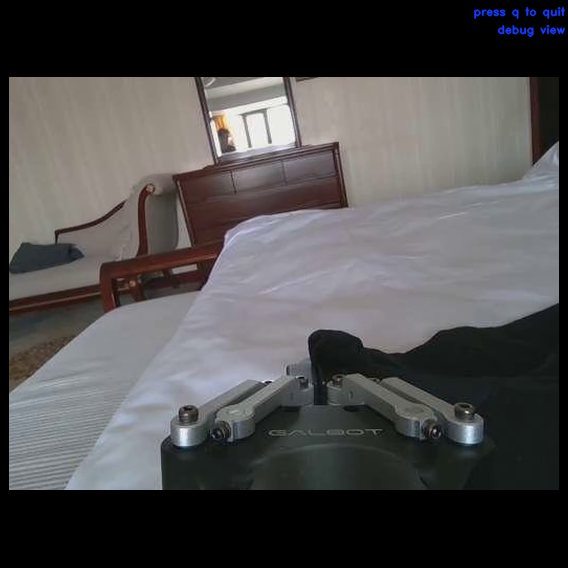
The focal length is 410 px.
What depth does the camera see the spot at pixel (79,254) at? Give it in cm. 329
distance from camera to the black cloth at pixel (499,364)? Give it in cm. 32
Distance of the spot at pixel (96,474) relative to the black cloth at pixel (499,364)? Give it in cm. 31
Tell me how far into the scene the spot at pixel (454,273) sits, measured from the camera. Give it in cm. 55
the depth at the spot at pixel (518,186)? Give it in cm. 119
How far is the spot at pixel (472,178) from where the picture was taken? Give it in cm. 327
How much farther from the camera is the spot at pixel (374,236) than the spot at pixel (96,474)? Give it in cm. 52
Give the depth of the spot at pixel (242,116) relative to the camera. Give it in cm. 313
